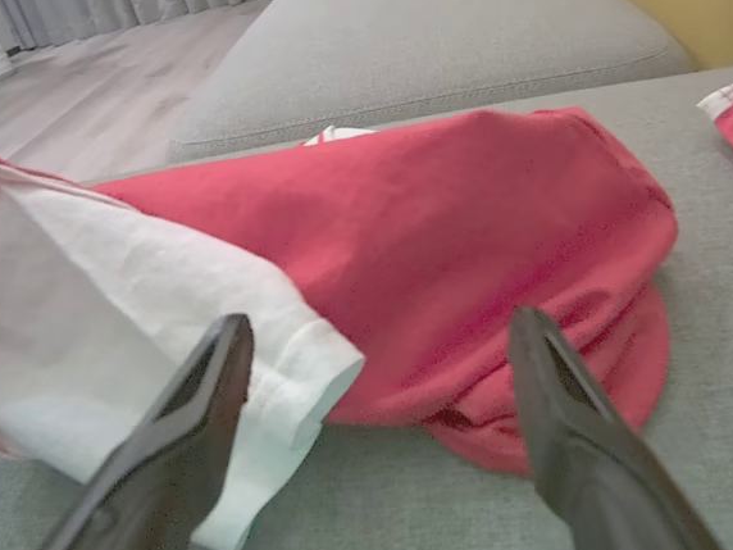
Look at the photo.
- From where the camera stands, is the surface at (x=383, y=172) or the surface at (x=177, y=396) closer?
[A] the surface at (x=177, y=396) [B] the surface at (x=383, y=172)
- A
- Report the depth value at the garment near (x=423, y=219).
[A] 5.7 centimeters [B] 10.3 centimeters [C] 18.6 centimeters
- C
- Give an estimate of the distance between the surface at (x=177, y=396) and the garment near (x=423, y=219).
[A] 11.0 centimeters [B] 22.7 centimeters
- A
- How far into the scene is the surface at (x=81, y=155), counting from the camera?
[A] 86.8 centimeters [B] 40.2 centimeters [C] 187.0 centimeters
- C
